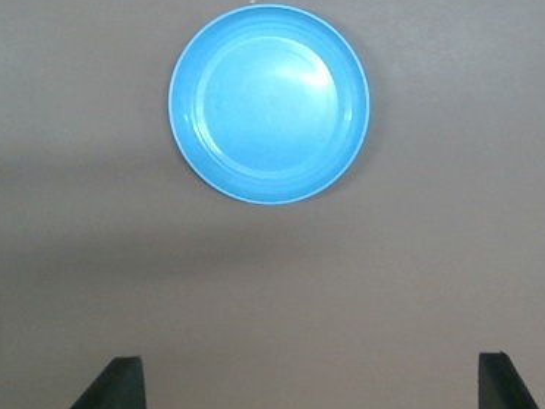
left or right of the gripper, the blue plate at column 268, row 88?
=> left
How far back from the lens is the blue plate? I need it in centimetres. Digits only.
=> 57.5
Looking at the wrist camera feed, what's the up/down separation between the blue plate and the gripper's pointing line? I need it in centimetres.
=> up: 8.1
